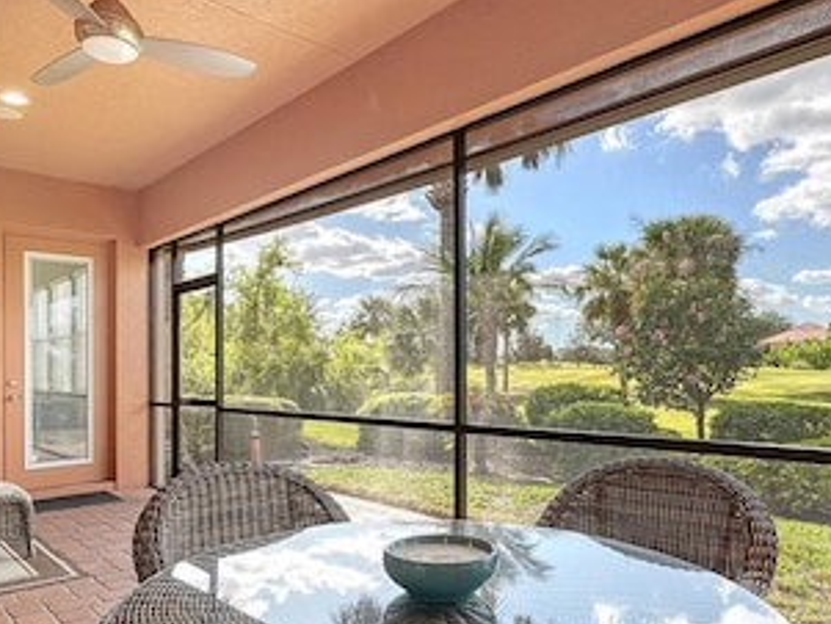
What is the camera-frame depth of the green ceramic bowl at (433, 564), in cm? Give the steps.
Edges: (382, 561), (498, 561)
Actual size across the view ~ 21.4 cm
Size in the image = 498 - 382 = 116 px
Focal length ~ 700 px
Depth = focal length * actual size / size in the image = 700 * 21.4 / 116 = 129.1 cm
